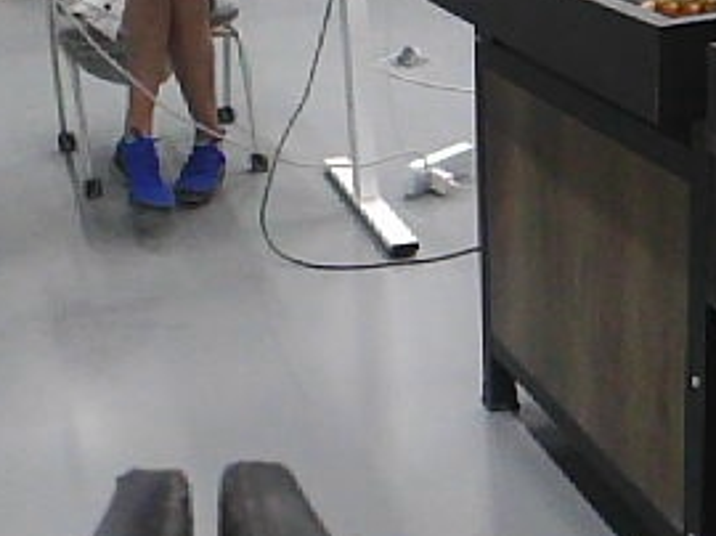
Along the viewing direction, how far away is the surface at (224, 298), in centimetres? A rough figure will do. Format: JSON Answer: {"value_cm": 269}
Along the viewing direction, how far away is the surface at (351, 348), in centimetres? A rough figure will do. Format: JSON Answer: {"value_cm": 243}
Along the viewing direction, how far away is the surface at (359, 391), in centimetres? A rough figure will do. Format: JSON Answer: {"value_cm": 227}
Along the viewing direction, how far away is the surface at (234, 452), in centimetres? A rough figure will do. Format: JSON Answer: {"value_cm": 210}
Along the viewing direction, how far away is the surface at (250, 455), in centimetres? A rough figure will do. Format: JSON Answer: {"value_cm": 209}
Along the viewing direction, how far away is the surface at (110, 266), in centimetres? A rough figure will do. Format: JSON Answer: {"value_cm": 290}
